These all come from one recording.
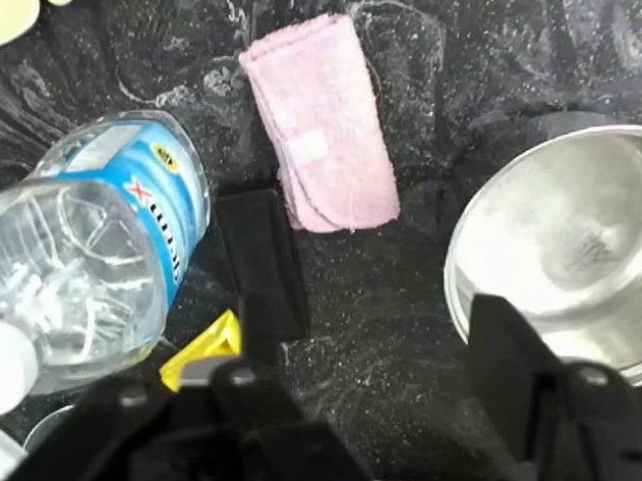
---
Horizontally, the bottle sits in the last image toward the left.
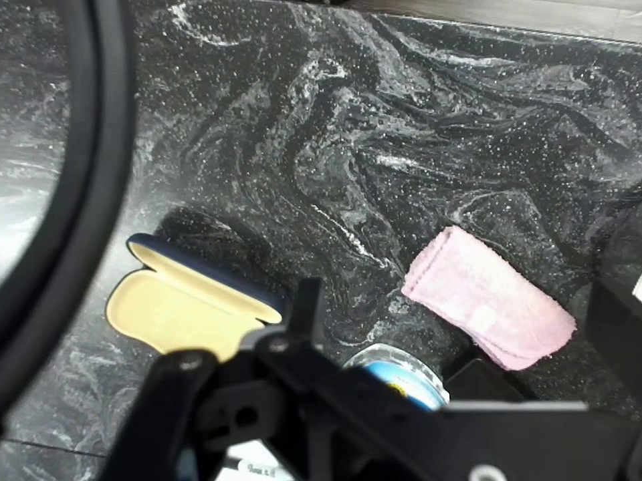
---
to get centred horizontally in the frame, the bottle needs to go left.
